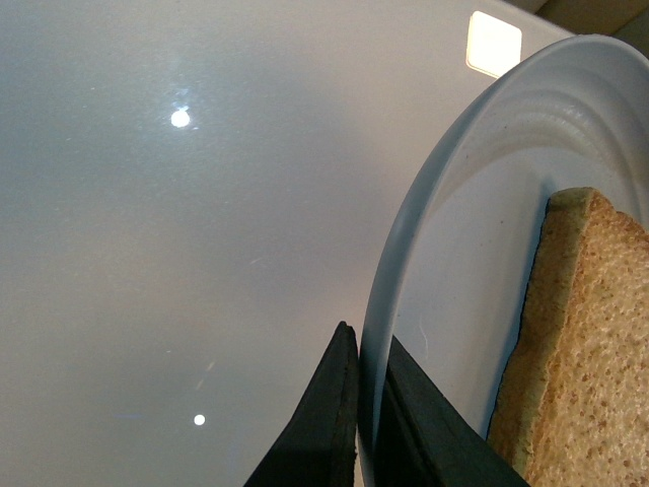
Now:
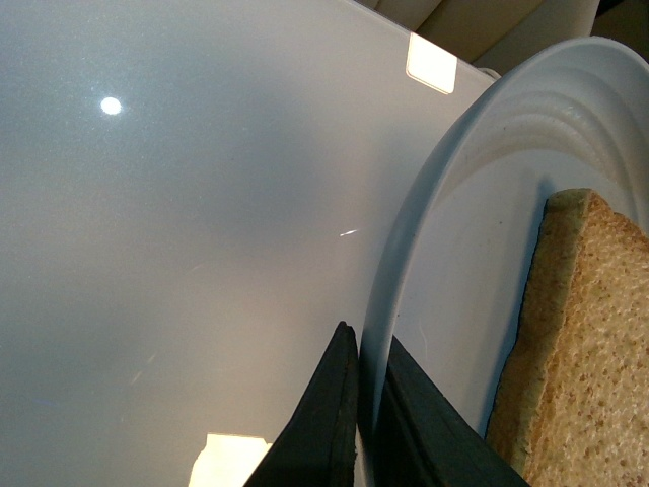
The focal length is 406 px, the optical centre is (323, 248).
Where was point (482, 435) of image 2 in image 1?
moved
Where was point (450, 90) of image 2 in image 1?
hidden
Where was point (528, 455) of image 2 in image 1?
moved
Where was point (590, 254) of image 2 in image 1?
moved
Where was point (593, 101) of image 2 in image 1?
moved
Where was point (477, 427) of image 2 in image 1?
moved
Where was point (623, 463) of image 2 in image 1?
moved
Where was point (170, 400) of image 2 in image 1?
hidden
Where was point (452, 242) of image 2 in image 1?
moved
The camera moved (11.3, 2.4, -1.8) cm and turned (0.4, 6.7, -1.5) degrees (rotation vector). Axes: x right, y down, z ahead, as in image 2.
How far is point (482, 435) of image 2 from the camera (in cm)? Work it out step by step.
Same point in image 1: it moved, so can't triangulate
Estimated depth: about 13.2 cm
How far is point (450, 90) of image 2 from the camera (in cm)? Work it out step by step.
Same point in image 1: hidden, so can't triangulate
Estimated depth: about 59.2 cm
